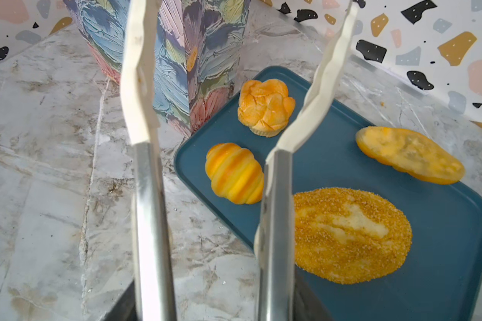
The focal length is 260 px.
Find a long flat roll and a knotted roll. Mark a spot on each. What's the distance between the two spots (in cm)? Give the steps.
Long flat roll: pixel (409, 154), depth ≈ 35.5 cm
Knotted roll: pixel (266, 107), depth ≈ 37.1 cm
Difference across the image ≈ 20.3 cm
Depth difference = 37.1 - 35.5 = 1.6 cm
Distance = sqrt(difference across the image^2 + depth difference^2) = sqrt(20.3^2 + 1.6^2) = 20.4 cm
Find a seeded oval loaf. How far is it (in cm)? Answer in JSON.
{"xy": [351, 234], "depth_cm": 27.2}
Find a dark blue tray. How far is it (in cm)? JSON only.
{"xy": [414, 306], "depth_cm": 29.8}
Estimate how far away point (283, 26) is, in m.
0.547
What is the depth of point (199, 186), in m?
0.360
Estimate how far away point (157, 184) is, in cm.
8.0
